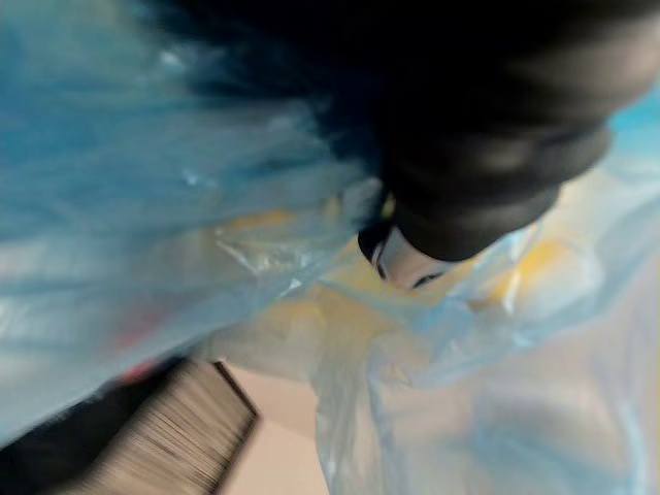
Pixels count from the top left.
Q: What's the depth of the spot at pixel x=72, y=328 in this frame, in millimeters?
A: Close to 193mm.
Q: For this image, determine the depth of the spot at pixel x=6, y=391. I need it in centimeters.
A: Looks like 11.1cm.
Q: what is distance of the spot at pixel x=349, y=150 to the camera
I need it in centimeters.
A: I'd say 10.4cm.
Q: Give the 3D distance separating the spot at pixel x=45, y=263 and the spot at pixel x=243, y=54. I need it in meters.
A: Around 0.189m.
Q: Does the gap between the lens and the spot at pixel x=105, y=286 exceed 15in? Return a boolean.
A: false
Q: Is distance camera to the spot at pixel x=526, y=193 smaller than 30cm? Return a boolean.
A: true
